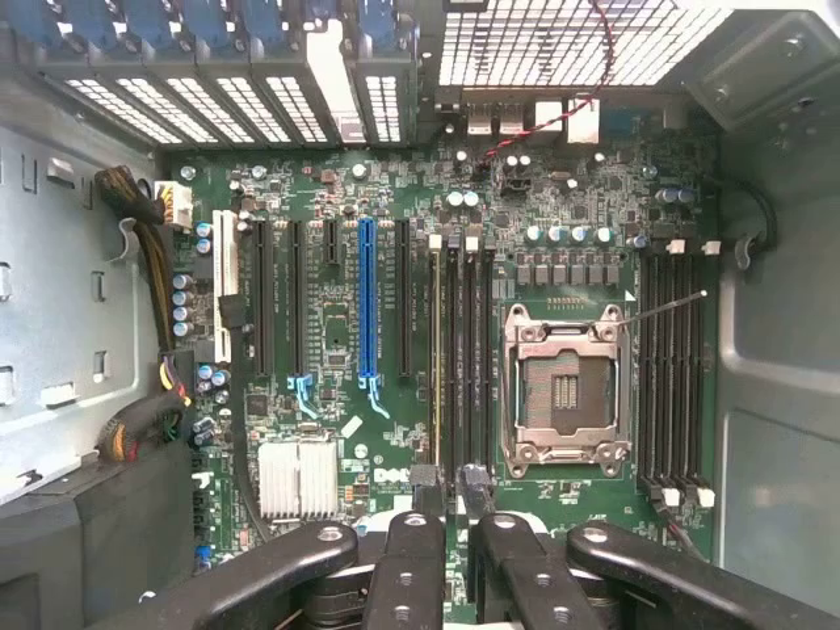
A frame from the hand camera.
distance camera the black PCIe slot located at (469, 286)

approx. 30.8 cm

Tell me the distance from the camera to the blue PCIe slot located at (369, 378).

approx. 30.2 cm

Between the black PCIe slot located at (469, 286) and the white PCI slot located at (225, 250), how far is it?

approx. 14.3 cm

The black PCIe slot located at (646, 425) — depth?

approx. 31.2 cm

